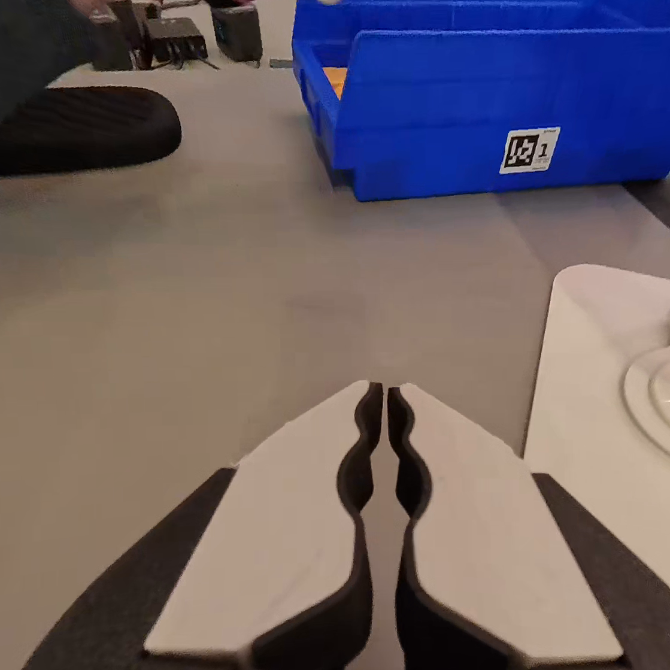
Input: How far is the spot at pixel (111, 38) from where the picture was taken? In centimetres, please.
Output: approximately 71.5 cm
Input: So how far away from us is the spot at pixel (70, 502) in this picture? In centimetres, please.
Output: approximately 19.8 cm
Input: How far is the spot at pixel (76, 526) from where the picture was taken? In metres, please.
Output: approximately 0.190 m
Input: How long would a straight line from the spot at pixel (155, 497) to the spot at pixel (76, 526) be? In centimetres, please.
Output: approximately 3.0 cm
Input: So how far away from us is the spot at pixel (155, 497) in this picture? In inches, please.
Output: approximately 7.8 in
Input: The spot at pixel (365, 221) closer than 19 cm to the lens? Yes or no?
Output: no
